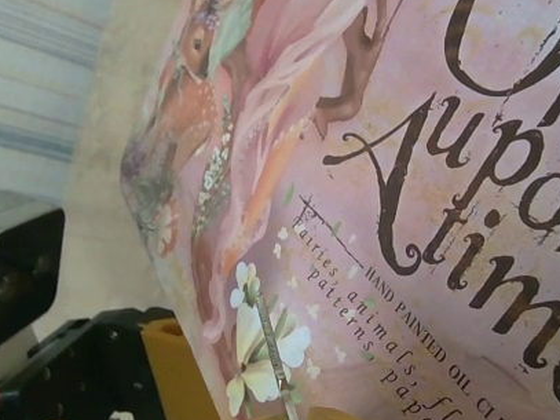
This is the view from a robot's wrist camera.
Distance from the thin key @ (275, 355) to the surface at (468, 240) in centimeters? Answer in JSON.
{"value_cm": 5.5}
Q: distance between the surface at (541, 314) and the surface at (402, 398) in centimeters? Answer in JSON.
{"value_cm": 2.9}
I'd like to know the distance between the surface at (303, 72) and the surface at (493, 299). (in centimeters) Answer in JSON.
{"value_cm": 7.4}
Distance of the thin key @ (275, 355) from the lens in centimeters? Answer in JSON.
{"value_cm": 12.1}
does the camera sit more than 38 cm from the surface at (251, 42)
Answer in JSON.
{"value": false}
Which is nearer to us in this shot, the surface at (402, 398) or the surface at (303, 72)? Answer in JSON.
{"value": "surface at (402, 398)"}
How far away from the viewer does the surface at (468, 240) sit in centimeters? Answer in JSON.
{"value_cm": 8.6}
